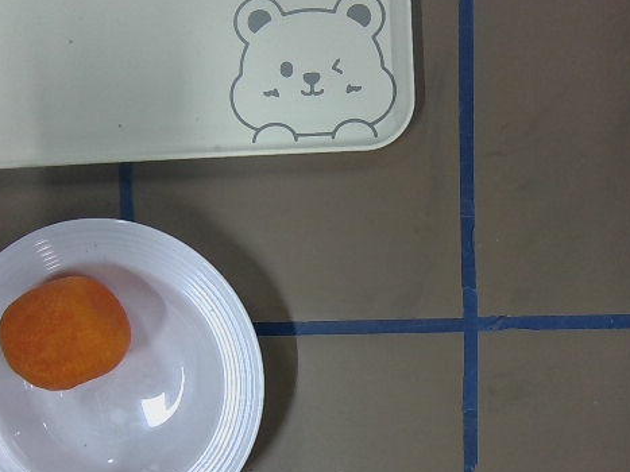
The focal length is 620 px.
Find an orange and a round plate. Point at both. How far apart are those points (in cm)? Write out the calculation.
Orange: at (66, 329), depth ≈ 38.2 cm
Round plate: at (116, 457), depth ≈ 44.7 cm
Difference across the image ≈ 9.5 cm
Depth difference = 44.7 − 38.2 = 6.5 cm
Straight-line distance = √(difference across the image² + depth difference²) = √(9.5² + 6.5²) = 11.5 cm
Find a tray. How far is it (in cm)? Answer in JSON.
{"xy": [78, 73], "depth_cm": 43.6}
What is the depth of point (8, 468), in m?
0.432
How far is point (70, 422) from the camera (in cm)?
44.7
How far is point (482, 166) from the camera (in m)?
0.436
